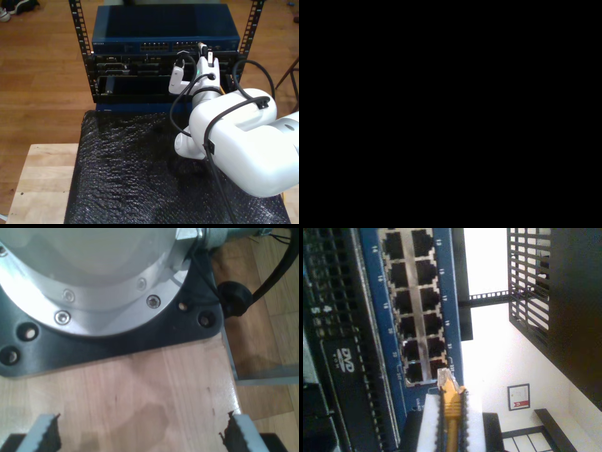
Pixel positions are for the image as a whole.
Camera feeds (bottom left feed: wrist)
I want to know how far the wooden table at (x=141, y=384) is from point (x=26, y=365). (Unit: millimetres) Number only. 68
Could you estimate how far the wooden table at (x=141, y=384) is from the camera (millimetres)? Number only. 181
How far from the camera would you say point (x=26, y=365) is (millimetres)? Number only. 171
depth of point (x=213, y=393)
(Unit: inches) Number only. 7.3
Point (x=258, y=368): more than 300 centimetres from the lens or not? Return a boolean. False
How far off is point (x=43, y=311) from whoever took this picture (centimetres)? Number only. 16.3
